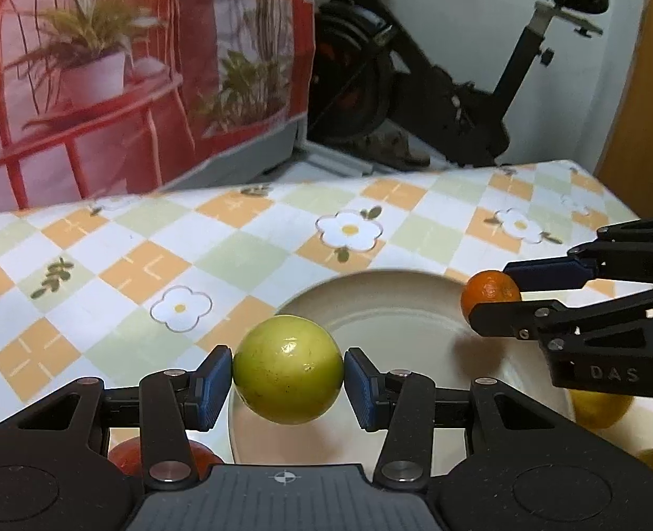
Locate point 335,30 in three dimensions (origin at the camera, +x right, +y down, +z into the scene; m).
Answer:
(0.045, -0.748, 1.103)

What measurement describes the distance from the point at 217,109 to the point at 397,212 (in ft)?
2.39

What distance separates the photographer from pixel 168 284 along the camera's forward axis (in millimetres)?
279

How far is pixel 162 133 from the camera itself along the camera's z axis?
0.80 m

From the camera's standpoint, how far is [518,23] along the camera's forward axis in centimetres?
102.6

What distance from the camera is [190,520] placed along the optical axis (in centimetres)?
4.7

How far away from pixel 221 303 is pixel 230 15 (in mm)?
826

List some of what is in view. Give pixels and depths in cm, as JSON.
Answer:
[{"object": "beige plate", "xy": [399, 315], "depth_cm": 26.4}, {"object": "red apple", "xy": [125, 457], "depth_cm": 12.9}, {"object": "exercise bike", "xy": [426, 80], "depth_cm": 104.6}, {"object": "mandarin", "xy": [489, 293], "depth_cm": 20.6}, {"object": "green apple", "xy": [287, 371], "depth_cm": 13.8}, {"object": "checked tablecloth", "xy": [136, 270], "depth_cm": 28.6}]

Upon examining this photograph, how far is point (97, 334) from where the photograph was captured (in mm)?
238

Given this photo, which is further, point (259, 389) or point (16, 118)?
point (16, 118)

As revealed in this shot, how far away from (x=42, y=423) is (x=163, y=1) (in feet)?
2.75

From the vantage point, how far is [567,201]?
42.5cm

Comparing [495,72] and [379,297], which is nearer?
[379,297]

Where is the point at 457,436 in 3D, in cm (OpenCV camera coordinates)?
(7.7, 9.7, 20.3)

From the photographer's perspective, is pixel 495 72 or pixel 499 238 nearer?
pixel 499 238

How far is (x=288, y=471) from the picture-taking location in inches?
2.43

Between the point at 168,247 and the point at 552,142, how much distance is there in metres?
1.39

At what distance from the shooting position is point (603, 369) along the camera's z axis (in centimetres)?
11.5
